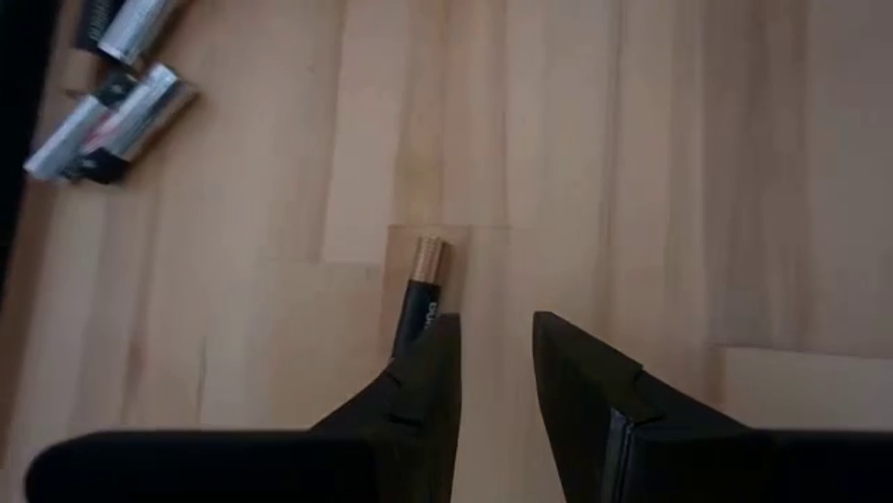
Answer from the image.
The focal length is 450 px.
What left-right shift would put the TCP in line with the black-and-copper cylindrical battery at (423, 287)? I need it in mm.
left 18 mm
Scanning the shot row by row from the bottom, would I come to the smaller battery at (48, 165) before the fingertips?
no
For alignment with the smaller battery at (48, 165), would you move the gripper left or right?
left
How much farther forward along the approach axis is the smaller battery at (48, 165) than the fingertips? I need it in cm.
6.6 cm
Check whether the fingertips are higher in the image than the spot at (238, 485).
yes
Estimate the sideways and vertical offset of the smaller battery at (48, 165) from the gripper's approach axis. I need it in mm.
left 156 mm; up 31 mm
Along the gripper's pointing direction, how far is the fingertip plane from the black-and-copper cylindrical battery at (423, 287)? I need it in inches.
0.9 in
